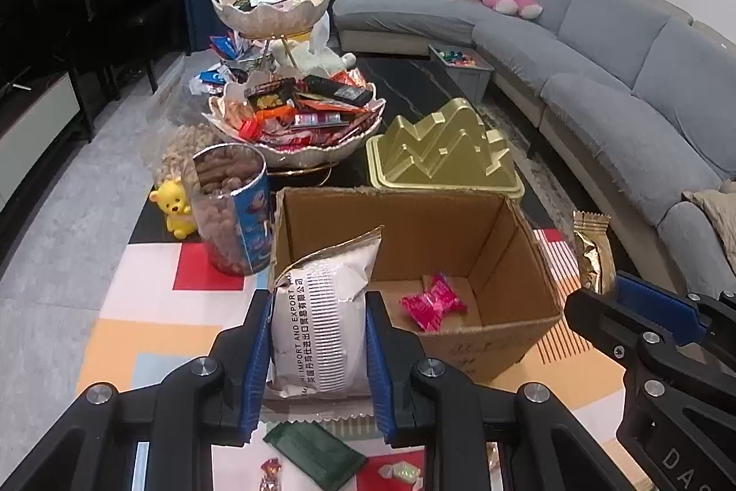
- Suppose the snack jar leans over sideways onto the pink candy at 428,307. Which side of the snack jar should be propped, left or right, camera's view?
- right
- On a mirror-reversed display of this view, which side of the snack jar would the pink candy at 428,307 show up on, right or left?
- left
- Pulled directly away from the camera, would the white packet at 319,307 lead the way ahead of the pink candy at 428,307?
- no
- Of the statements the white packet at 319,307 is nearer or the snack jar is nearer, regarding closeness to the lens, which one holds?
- the white packet is nearer
